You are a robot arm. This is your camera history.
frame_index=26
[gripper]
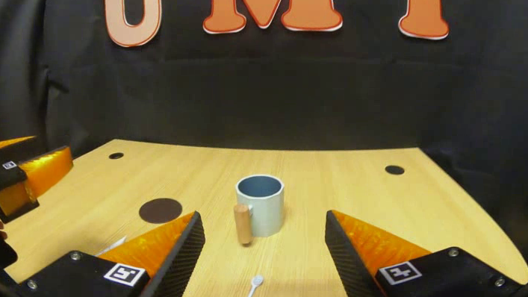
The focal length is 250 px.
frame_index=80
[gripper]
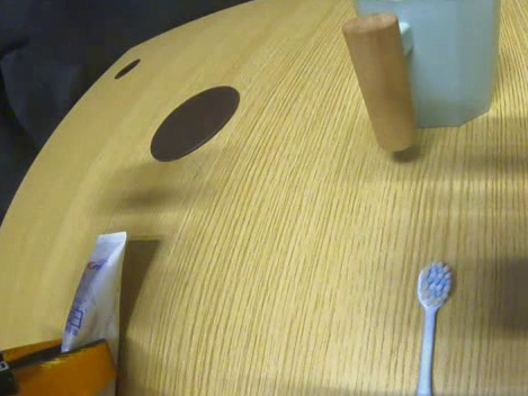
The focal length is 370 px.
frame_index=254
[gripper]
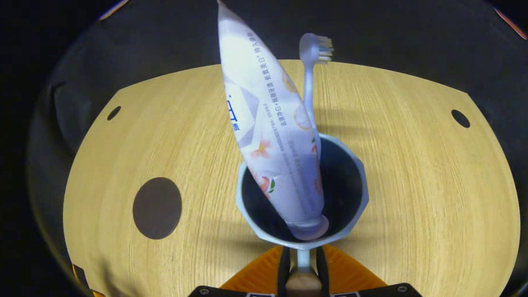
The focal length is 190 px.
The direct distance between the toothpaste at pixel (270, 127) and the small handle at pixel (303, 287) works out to nine centimetres.
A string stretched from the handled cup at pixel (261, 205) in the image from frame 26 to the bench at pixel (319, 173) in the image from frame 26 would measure twenty-nine centimetres.
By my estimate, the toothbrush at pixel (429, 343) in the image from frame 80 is thirteen centimetres from the camera.
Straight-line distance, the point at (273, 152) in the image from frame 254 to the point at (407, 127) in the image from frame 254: twenty-six centimetres.
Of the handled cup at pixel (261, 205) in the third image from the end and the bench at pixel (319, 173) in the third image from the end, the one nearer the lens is the handled cup.
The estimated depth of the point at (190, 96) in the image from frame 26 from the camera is sixty-nine centimetres.
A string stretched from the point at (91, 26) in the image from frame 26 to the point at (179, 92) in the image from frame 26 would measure forty-eight centimetres.
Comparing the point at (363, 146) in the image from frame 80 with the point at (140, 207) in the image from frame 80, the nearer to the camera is the point at (363, 146) in the image from frame 80.
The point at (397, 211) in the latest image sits sixteen centimetres from the camera.
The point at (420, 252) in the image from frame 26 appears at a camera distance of nine centimetres.
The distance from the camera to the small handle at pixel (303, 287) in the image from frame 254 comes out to seven centimetres.
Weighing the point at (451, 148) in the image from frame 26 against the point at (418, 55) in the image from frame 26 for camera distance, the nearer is the point at (418, 55) in the image from frame 26.
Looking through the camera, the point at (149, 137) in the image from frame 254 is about thirty centimetres away.
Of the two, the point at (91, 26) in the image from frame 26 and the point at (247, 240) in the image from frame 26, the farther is the point at (91, 26) in the image from frame 26.
